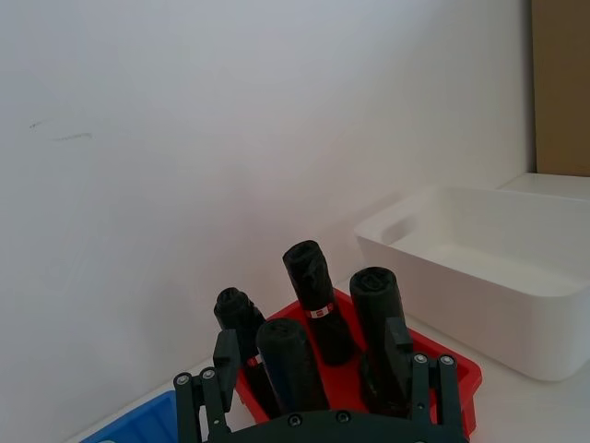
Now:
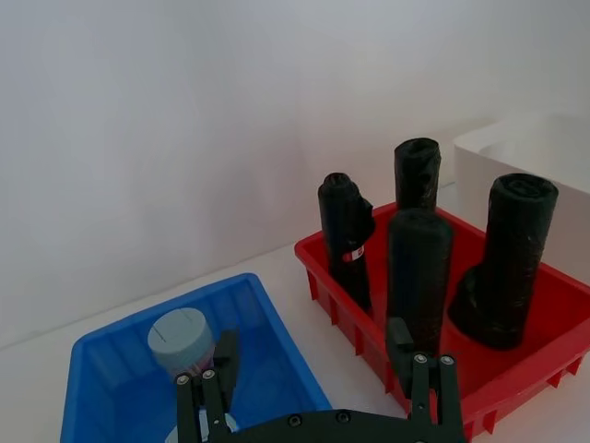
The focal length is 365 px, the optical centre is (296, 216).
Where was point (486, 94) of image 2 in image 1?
[385, 179]
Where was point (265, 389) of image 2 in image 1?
out of view
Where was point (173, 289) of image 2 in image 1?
[114, 415]
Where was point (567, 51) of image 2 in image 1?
[447, 132]
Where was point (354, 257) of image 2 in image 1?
[258, 360]
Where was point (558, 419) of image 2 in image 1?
out of view
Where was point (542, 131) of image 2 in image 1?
[436, 204]
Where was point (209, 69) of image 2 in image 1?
[121, 211]
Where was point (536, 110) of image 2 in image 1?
[436, 182]
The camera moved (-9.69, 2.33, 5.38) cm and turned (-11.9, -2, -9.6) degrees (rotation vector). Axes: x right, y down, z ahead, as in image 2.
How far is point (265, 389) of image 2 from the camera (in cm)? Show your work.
Same point in image 1: out of view, so can't triangulate
Depth by eye ≈ 33.4 cm
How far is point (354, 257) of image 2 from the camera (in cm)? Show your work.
Same point in image 1: (258, 360)
Lens distortion: small
With the camera's turn undone = (258, 360) rotated by (11.9, 2, 9.6) degrees = (257, 271)
Disparity in x = 257 - 354 = -97 px
Pixels from centre = 257 - 296 = -39 px
Depth = (focal length × move right - pixels from centre × move ahead) / disparity = (365 × (-9.69) - (-39) × 5.38) / (-97) = (-3536.85 - (-209.82)) / (-97) = -3327.03 / (-97) = 34.3 cm
